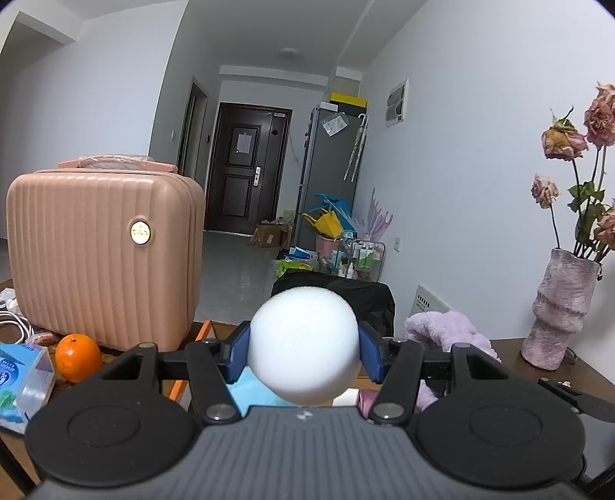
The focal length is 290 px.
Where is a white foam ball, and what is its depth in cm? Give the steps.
Pixel: (304, 334)
Endpoints: (249, 346), (358, 346)
Apparent size = 358 − 249 = 109 px
Real size ≈ 5.0 cm
Distance = focal length × real size / apparent size = 290 × 5.0 / 109 = 13.3 cm
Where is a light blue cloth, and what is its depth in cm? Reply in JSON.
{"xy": [248, 391], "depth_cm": 19.6}
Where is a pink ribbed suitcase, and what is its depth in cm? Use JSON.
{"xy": [105, 249], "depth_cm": 27.0}
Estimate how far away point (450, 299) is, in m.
1.150
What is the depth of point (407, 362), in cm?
8.6
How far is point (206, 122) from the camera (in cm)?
363.7
